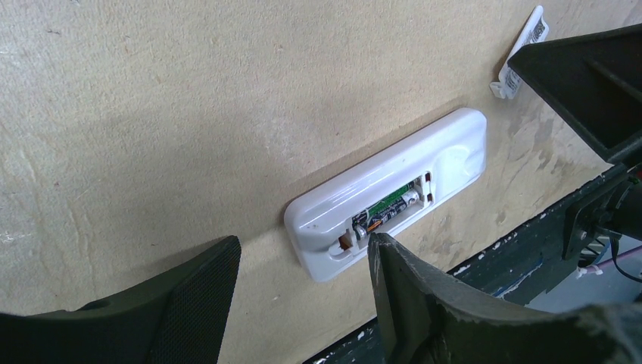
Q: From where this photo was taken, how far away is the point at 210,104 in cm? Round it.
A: The depth is 13cm.
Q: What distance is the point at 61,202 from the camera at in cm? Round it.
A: It's 11cm away.
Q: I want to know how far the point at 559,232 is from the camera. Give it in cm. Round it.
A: The camera is 34cm from the point at 559,232.
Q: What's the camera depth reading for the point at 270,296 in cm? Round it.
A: Roughly 17cm from the viewpoint.
